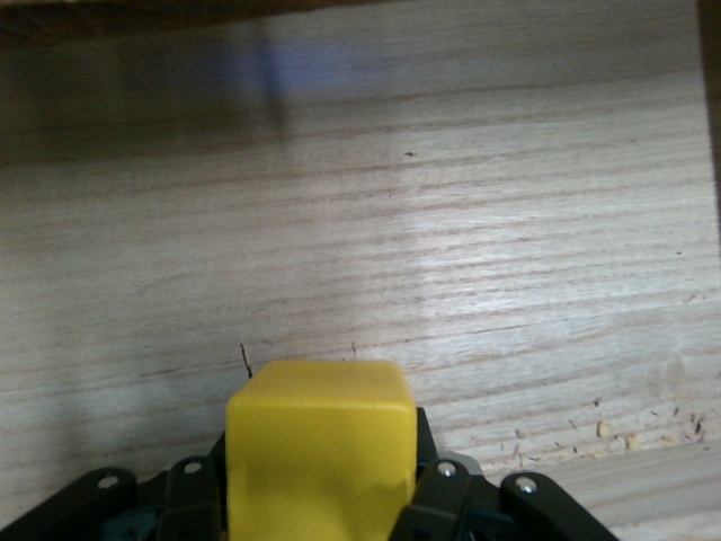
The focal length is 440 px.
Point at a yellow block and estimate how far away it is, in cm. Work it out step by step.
Position in the image: (321, 436)
Edge pixels: (227, 450), (415, 450)
Apparent size = 415 - 227 = 188 px
Real size ≈ 4.8 cm
Depth = focal length × real size / apparent size = 440 × 4.8 / 188 = 11.2 cm
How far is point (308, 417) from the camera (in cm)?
11.0
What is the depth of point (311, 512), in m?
0.110
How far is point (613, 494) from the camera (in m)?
0.162
